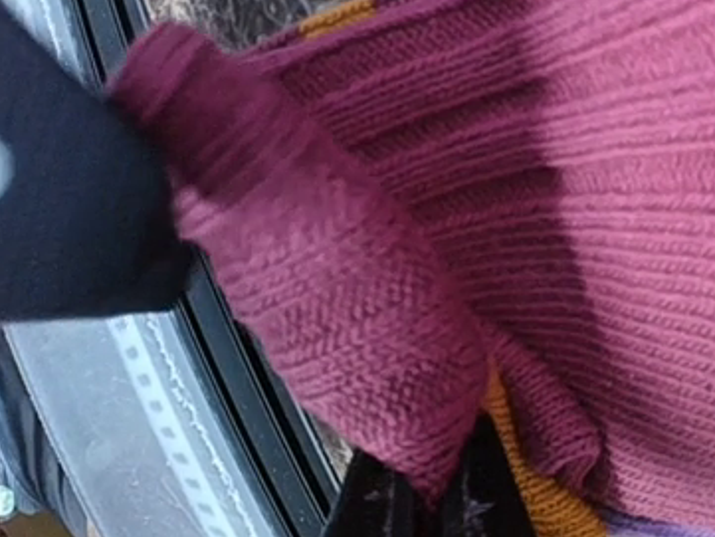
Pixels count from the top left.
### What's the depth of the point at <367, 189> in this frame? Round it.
About 3 inches.

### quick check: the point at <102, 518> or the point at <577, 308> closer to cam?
Going with the point at <577, 308>.

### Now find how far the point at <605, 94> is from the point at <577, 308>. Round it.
It comes to 1 inch.

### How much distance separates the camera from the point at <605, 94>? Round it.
About 3 inches from the camera.

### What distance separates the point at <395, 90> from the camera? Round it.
Somewhere near 3 inches.

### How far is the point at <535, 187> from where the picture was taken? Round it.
I'd say 3 inches.

